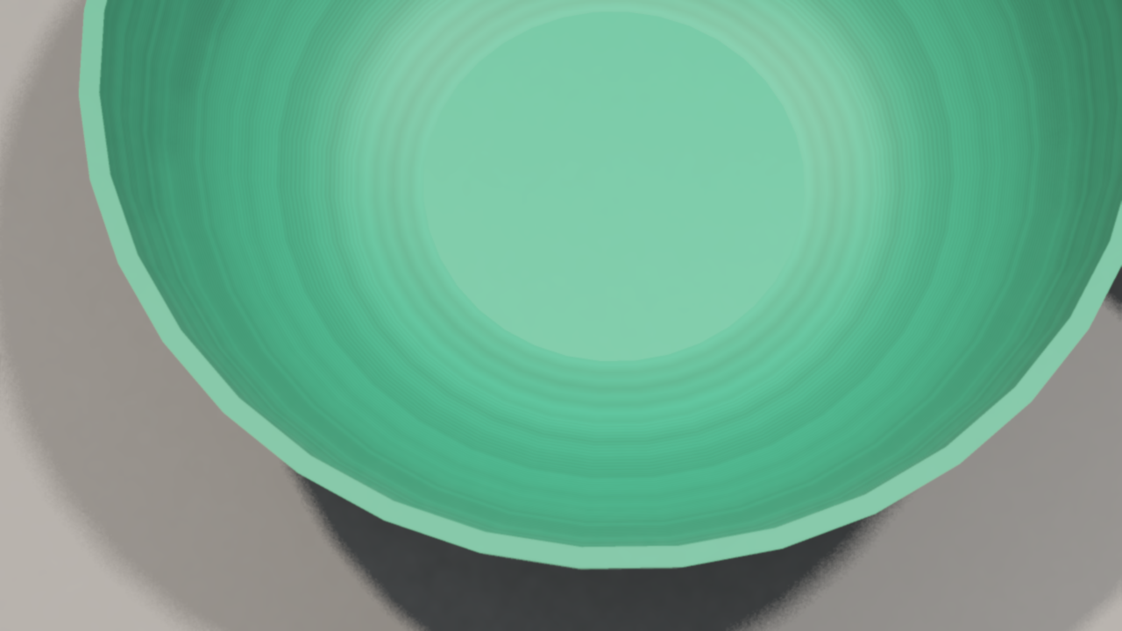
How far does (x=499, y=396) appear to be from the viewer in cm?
38.4

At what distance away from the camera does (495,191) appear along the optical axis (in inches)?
15.71

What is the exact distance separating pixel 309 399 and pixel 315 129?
0.055m

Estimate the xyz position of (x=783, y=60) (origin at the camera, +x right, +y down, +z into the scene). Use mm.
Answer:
(38, -43, 406)

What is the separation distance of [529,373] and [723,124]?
2.18 inches

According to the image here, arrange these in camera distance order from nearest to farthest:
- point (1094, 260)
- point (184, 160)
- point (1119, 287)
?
point (1094, 260), point (184, 160), point (1119, 287)

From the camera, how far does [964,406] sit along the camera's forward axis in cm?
34.9

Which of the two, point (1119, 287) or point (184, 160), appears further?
point (1119, 287)

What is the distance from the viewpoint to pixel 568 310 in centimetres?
39.1

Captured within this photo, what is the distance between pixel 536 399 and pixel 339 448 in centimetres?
4.3

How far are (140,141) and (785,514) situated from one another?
11.2cm

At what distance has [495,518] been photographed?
1.151 feet

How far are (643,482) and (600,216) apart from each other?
51 mm

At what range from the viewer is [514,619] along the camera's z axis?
0.378 m

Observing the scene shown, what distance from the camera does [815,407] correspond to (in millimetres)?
376

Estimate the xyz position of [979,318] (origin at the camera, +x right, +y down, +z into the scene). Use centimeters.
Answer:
(6.4, 0.0, 36.7)

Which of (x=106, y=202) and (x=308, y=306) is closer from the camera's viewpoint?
(x=106, y=202)

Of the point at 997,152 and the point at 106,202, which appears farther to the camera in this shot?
the point at 997,152

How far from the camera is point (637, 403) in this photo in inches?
15.14

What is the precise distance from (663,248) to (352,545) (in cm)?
7.1

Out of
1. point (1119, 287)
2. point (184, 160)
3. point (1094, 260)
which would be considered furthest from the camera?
point (1119, 287)

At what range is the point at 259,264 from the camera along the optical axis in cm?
37.7

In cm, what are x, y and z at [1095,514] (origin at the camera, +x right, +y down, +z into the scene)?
(8.6, 3.2, 38.3)
